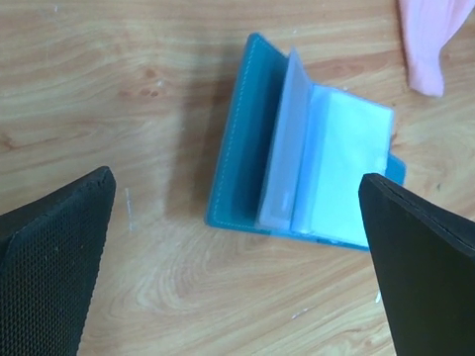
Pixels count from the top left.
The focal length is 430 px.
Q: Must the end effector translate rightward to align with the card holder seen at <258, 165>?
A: Yes.
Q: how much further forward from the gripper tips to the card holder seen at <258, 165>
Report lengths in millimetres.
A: 49 mm.
